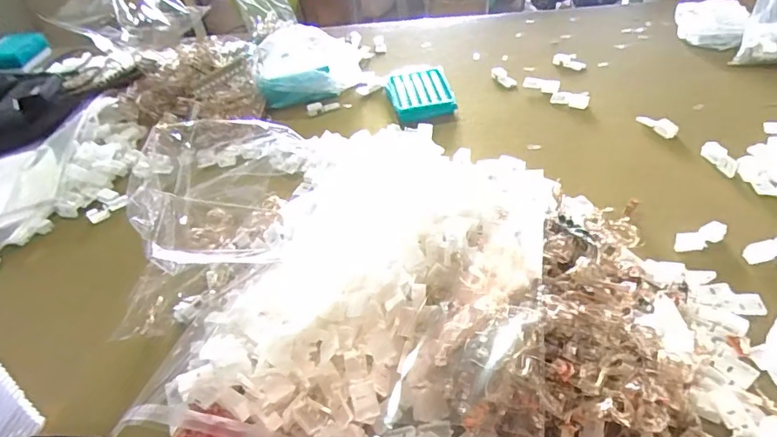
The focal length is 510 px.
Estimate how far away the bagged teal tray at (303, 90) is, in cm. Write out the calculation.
Edges: (262, 93), (334, 82)
Physical span ≈ 12.5 cm
Span in pixels = √((334 − 262)² + (93 − 82)²) = 73 px
Distance from the camera = focal length × physical span ÷ span in pixels = 510 × 12.5 ÷ 73 = 87.3 cm
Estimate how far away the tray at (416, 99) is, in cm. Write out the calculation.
Edges: (390, 101), (449, 85)
Physical span ≈ 10.2 cm
Span in pixels = √((449 − 390)² + (101 − 85)²) = 61 px
Distance from the camera = focal length × physical span ÷ span in pixels = 510 × 10.2 ÷ 61 = 85.3 cm
